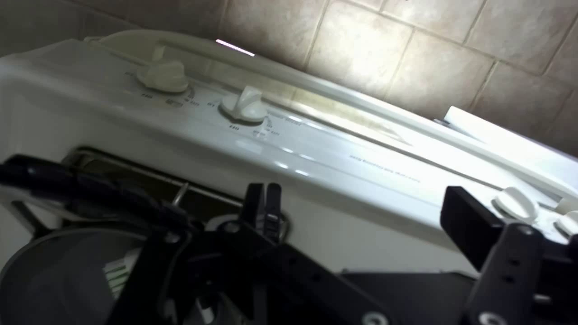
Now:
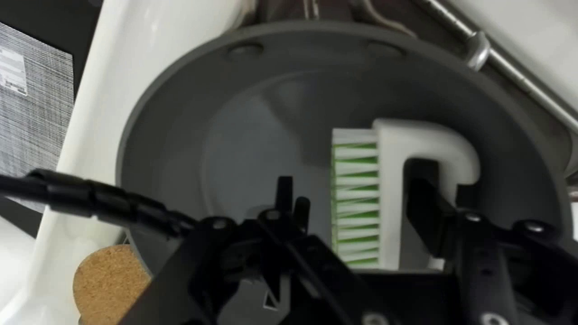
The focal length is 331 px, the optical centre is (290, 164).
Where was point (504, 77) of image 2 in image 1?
[214, 200]
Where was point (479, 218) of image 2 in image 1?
on the gripper
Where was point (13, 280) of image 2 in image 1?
out of view
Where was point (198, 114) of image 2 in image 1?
[45, 276]
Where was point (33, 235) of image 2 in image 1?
out of view
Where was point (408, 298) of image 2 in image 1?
on the gripper
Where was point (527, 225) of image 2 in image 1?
on the gripper
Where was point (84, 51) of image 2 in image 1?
out of view
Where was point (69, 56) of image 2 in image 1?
out of view
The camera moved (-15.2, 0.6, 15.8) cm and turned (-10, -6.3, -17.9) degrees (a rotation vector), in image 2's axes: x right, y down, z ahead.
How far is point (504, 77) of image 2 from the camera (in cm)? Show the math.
In image 1: (214, 200)
Lens distortion: small
With the camera's turn undone = (214, 200) rotated by (10, 6.3, 17.9) degrees = (253, 124)
Disparity in x = 253 − 504 = -251 px
Pixels from centre = 253 − 290 = -37 px
Depth = (focal length × move right − pixels from centre × move ahead) ÷ disparity = (331 × (-15.2) − (-37) × 15.8) ÷ (-251) = (-5031.2 − (-584.6)) ÷ (-251) = -4446.6 ÷ (-251) = 17.7 cm
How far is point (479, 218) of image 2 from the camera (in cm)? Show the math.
In image 1: it moves with the camera, so can't triangulate
Depth by eye ≈ 12.3 cm
